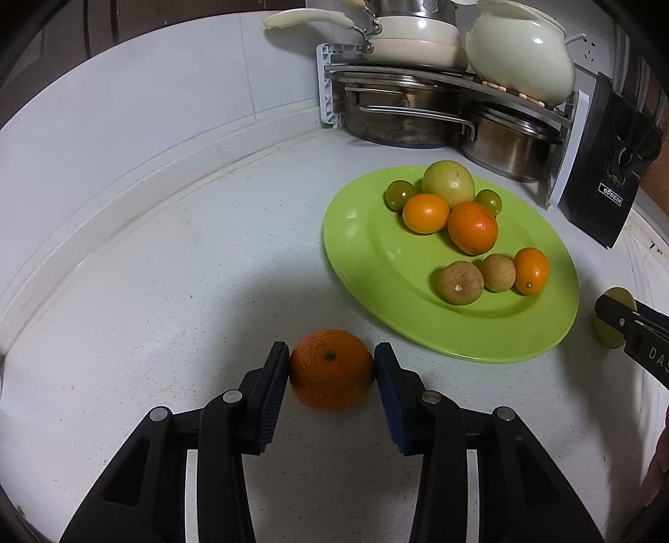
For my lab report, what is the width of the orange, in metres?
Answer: 0.035 meters.
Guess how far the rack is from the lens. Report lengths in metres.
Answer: 0.234 meters.
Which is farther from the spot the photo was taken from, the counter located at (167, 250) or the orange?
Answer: The counter.
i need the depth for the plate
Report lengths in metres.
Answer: 0.136 meters.
